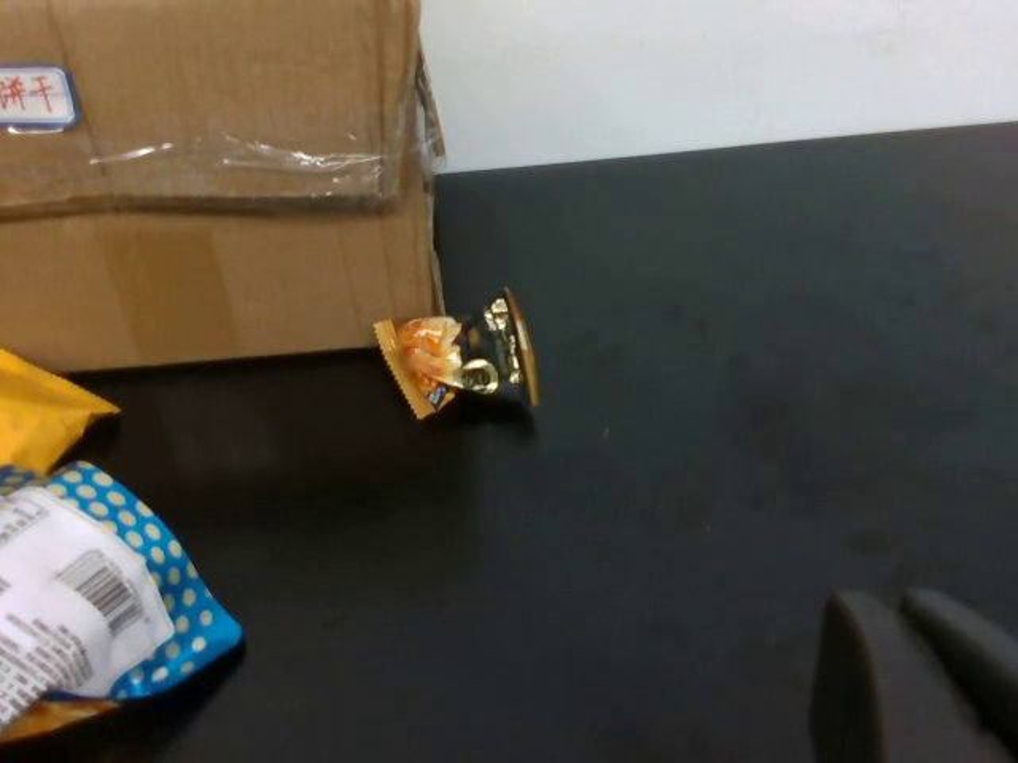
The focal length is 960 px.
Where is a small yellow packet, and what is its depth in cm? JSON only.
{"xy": [48, 412], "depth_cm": 45.4}
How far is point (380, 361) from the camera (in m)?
0.50
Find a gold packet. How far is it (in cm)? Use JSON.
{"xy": [442, 356], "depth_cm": 46.8}
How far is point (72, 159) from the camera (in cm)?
40.9
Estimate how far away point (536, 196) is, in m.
0.62
